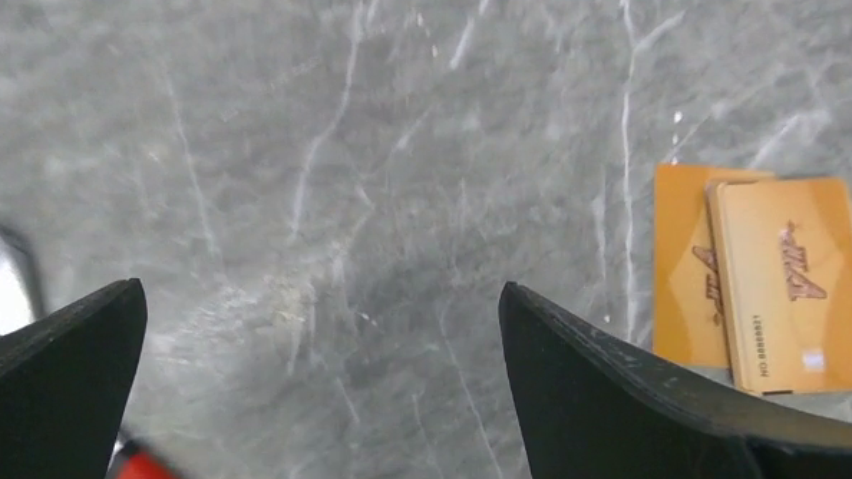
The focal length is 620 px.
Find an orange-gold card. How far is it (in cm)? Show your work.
Pixel: (801, 313)
Endpoints: (784, 179), (814, 391)
Apparent size = √((814 − 784)² + (391 − 179)²) = 214 px
Real size ≈ 8.7 cm
Distance = focal length × real size ÷ apparent size = 620 × 8.7 ÷ 214 = 25.2 cm
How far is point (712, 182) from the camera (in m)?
0.267
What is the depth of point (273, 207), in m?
0.265
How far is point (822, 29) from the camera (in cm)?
27.9
